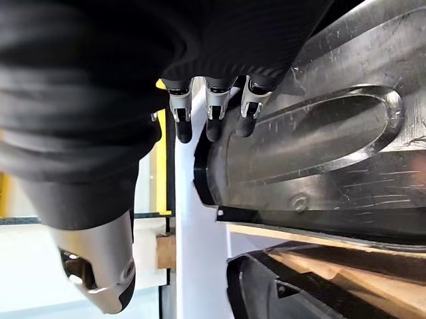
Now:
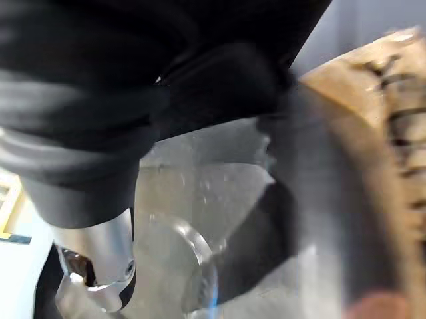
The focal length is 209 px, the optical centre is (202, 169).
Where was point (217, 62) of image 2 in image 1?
moved
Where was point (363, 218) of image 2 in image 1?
out of view
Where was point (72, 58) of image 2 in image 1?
on the gripper
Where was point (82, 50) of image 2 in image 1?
on the gripper
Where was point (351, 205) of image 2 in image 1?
out of view
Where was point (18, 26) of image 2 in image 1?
on the gripper
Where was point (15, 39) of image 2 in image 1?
on the gripper
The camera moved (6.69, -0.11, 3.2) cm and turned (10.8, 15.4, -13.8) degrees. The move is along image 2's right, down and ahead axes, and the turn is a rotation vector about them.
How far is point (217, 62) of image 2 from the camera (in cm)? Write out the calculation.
Same point in image 1: it moved, so can't triangulate
Depth by eye ≈ 7.6 cm
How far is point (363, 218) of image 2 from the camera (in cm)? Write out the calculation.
Same point in image 1: out of view, so can't triangulate
Depth by eye ≈ 9.7 cm
